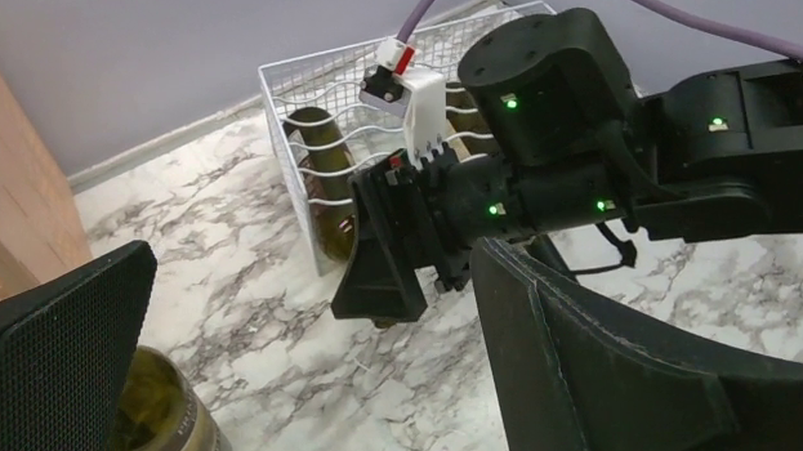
Input: how far in front of the tool tip is the marble, along the approach
A) 0.103 metres B) 0.163 metres C) 0.065 metres
Output: A)
Input: How far do I shift left or right to line up with the marble?
Output: right: 0.012 metres
